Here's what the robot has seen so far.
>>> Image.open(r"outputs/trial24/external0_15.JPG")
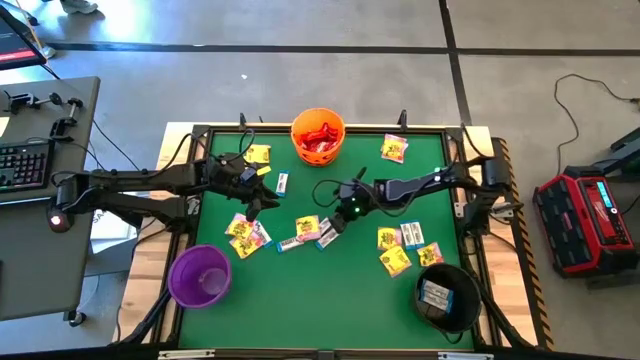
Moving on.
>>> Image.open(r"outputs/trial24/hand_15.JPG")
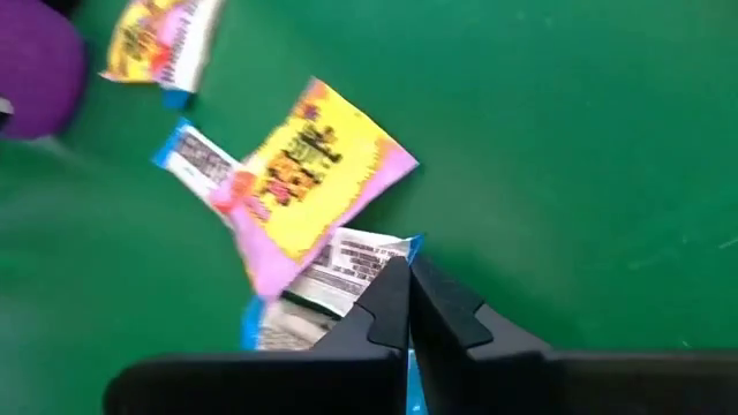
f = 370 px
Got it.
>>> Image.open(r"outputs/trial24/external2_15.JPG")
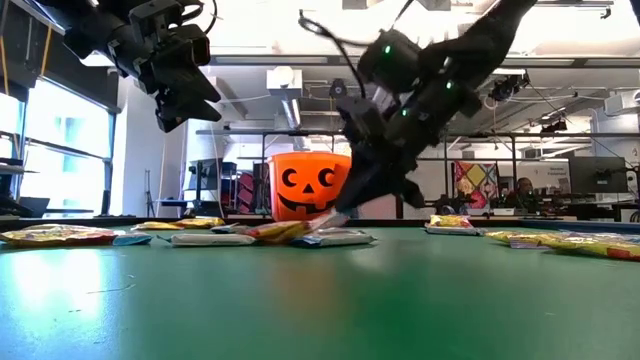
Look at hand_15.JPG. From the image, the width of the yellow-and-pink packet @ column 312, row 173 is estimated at 0.083m.
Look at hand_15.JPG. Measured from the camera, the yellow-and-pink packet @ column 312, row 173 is 0.161m away.
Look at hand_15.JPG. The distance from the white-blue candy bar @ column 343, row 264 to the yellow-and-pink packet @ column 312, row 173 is 0.044m.
